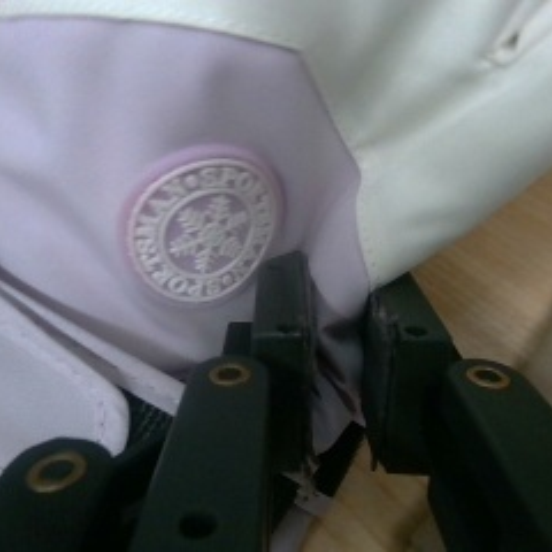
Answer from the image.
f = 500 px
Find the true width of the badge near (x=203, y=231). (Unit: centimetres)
roughly 2.8 centimetres
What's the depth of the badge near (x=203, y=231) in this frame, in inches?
roughly 3.4 inches
